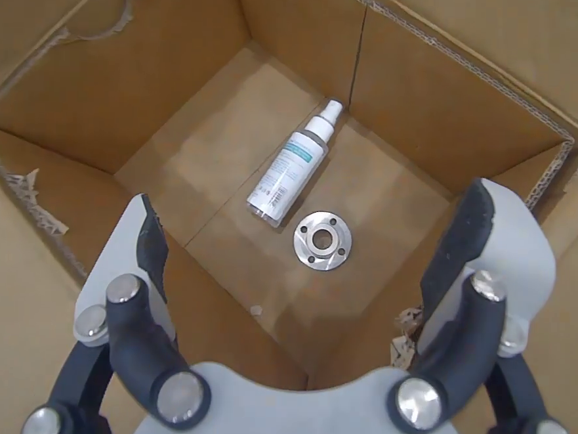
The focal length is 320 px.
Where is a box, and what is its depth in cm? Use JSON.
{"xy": [94, 45], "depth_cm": 22.7}
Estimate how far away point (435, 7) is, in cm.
17.2
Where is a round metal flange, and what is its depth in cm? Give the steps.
Pixel: (323, 239)
Edges: (322, 211), (322, 271)
Size in pixels = 271 - 211 = 60 px
Physical size: about 5.7 cm
Depth = focal length * physical size / size in pixels = 320 * 5.7 / 60 = 30.4 cm
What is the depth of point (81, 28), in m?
0.212
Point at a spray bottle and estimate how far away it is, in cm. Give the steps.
Pixel: (292, 167)
Edges: (260, 217), (338, 101)
Size in pixels = sqrt((338 - 260)^2 + (217 - 101)^2) = 140 px
Physical size: about 13.7 cm
Depth = focal length * physical size / size in pixels = 320 * 13.7 / 140 = 31.3 cm
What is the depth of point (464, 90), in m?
0.193
